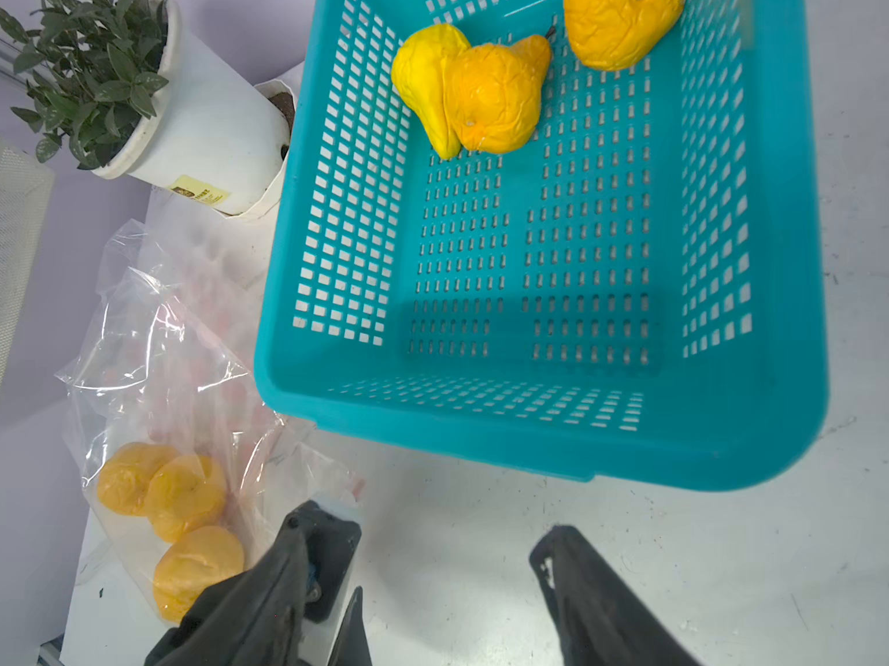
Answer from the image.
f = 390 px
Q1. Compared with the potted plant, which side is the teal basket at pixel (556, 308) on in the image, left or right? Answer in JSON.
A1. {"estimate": "right"}

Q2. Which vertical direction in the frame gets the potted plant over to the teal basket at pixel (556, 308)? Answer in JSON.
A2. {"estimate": "down"}

